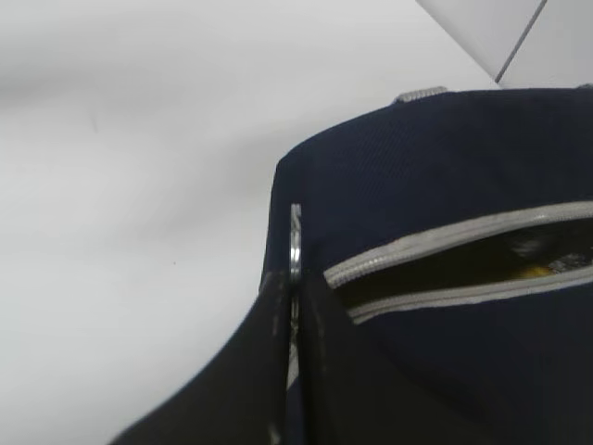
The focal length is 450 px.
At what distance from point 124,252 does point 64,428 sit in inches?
5.20

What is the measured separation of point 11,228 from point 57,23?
11.58 inches

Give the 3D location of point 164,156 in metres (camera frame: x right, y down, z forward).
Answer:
(-0.130, -0.048, 0.443)

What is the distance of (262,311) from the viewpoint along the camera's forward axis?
0.094 m

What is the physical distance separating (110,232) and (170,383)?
0.141 metres

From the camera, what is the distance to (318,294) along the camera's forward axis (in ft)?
0.330

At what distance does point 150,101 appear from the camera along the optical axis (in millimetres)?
487

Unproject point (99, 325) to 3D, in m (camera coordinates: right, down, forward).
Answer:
(-0.146, 0.088, 0.335)

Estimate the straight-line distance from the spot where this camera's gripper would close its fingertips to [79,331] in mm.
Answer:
271

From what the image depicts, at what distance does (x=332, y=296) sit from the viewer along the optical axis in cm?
10.1

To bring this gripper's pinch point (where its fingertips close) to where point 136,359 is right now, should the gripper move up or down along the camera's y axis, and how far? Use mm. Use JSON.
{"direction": "down", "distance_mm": 83}

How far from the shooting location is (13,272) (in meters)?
0.356

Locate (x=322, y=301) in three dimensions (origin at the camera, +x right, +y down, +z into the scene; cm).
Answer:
(0.5, 2.1, 9.7)

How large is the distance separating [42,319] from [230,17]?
0.428 meters

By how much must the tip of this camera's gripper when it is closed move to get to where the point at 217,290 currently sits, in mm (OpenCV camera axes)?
(-63, 42, 239)

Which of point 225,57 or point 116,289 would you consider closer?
point 116,289

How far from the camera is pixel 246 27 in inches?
22.91

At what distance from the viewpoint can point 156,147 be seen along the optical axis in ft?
1.472

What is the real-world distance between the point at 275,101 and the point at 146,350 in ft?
0.970

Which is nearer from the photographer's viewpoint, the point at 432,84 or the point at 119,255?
the point at 119,255

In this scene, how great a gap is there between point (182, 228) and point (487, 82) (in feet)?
1.349

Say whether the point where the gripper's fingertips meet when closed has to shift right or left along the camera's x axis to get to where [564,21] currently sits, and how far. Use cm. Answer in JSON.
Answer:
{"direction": "right", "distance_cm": 27.2}

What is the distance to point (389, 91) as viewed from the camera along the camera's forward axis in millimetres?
535

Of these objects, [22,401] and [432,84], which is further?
[432,84]

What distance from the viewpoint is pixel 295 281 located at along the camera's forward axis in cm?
10.9
